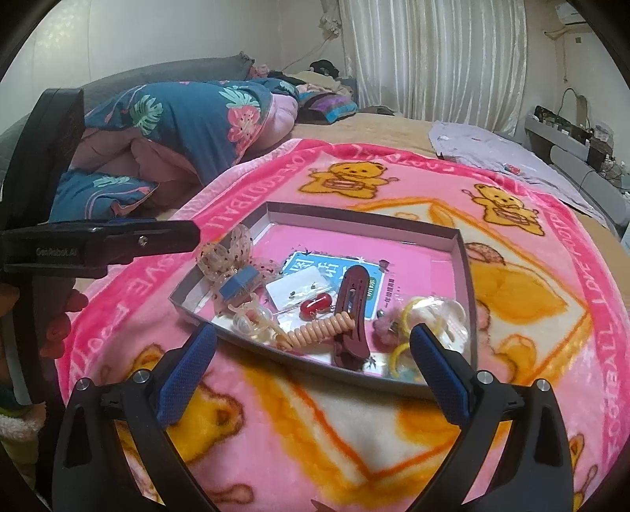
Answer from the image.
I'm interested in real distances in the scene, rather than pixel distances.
dist the spot at pixel x=230, y=237 to the spot at pixel x=173, y=186: 37.6 cm
deeper object, the spot at pixel x=456, y=437 vs the spot at pixel x=278, y=308: the spot at pixel x=278, y=308
closer one (the spot at pixel x=173, y=186, the spot at pixel x=265, y=374): the spot at pixel x=265, y=374
camera range to the spot at pixel x=330, y=382: 19.1 cm
the spot at pixel x=230, y=237 distance to camera: 31.4 cm
estimated depth of the spot at pixel x=395, y=237: 33.3 cm
